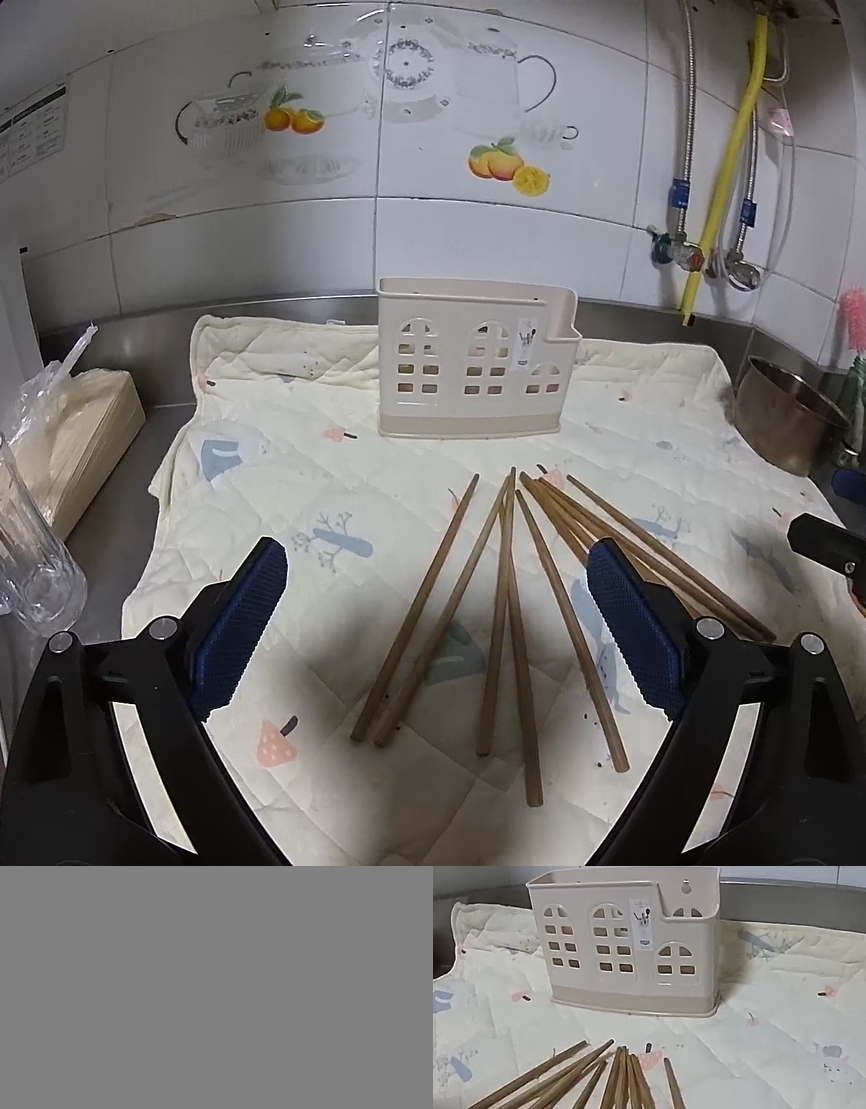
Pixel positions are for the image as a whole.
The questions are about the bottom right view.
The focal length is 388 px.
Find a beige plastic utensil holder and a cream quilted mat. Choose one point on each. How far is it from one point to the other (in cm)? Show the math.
Beige plastic utensil holder: at (628, 944), depth ≈ 36.7 cm
Cream quilted mat: at (796, 1044), depth ≈ 35.0 cm
Offset across the image ≈ 18.5 cm
Depth offset = 36.7 − 35.0 = 1.7 cm
Distance = √(offset across the image² + depth offset²) = √(18.5² + 1.7²) = 18.6 cm
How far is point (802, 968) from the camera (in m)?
0.439
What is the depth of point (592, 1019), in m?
0.406
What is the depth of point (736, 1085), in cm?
31.2
